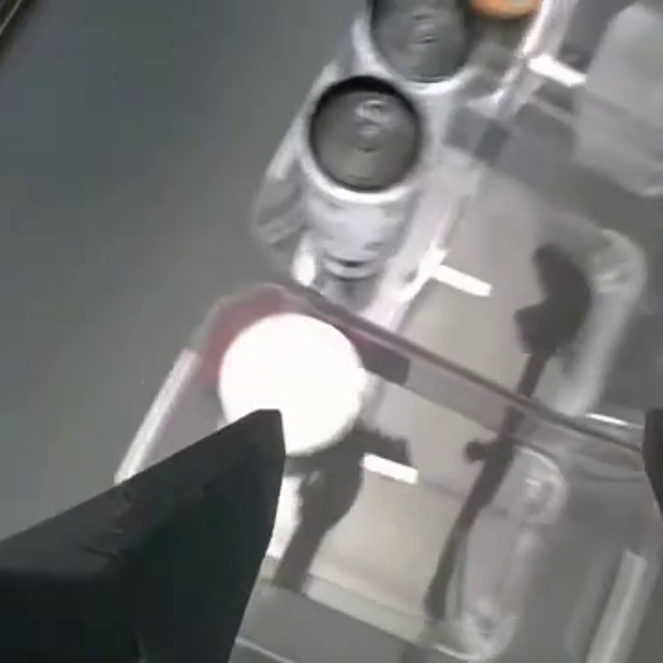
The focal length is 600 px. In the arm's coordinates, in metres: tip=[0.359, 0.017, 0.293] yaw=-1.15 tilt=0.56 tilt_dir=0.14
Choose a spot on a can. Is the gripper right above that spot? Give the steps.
Can: pixel (361, 150)
Spot straight below the gripper: (356, 448)
Gap right in the picture ≈ -0.011 m
Gap up in the picture ≈ 0.124 m
Picture right, in the arm's axes = (cos(yaw), sin(yaw)) = (cos(-1.15), sin(-1.15)) = (0.408, -0.913)
Picture up, in the arm's axes = (-sin(yaw), cos(yaw)) = (0.913, 0.408)
Move = gap right · picture right + gap up · picture up = -0.011 · (0.408, -0.913) + 0.124 · (0.913, 0.408) = (0.109, 0.061) m
New position = tip + move = (0.359, 0.017) + (0.109, 0.061) = (0.468, 0.078) m
Length of the move = √(0.109² + 0.061²) = 0.125 m
Lined up (within 0.02 m)? 0.125 ≥ 0.02, so no
